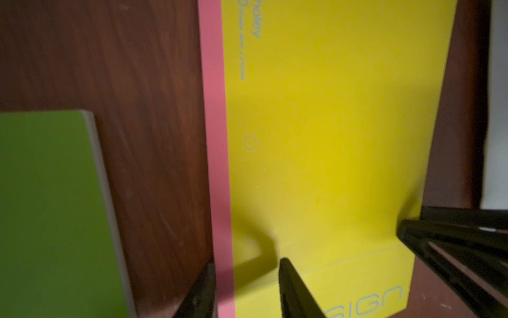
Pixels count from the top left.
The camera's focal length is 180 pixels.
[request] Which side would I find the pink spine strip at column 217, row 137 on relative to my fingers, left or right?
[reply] left
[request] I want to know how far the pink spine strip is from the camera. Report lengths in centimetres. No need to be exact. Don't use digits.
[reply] nine centimetres
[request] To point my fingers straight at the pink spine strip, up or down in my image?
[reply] up
